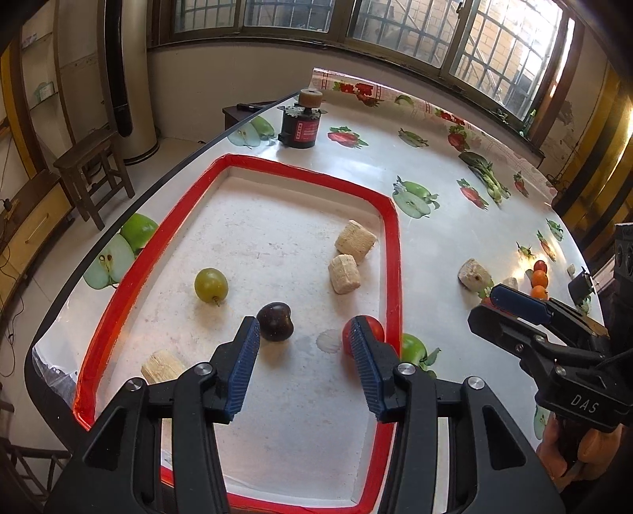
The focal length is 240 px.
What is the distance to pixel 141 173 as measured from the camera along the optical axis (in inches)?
54.68

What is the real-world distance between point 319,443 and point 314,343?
78mm

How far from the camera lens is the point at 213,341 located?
163mm

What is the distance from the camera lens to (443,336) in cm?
20.1

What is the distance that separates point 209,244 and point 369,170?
0.849 feet

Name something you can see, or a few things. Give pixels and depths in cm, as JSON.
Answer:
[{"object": "counter", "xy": [435, 245], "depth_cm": 27.3}, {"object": "dark plum", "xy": [275, 321], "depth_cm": 16.3}, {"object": "red-rimmed tray", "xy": [389, 221], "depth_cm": 25.4}]

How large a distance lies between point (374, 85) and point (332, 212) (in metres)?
0.404

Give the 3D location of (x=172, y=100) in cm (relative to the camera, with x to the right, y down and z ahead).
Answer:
(-101.6, -122.4, 137.9)

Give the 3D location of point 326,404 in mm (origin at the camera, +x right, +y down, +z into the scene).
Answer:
(16, 103, 152)

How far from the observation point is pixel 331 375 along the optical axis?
0.165m

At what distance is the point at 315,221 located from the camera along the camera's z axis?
25.5 centimetres

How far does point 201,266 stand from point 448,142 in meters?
0.647

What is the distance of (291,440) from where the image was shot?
0.432ft

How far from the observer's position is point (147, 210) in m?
0.209

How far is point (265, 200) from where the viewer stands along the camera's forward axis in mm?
260

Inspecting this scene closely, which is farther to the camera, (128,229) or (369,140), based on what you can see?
(369,140)

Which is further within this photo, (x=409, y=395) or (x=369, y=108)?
(x=369, y=108)

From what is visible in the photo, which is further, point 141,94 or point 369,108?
point 141,94
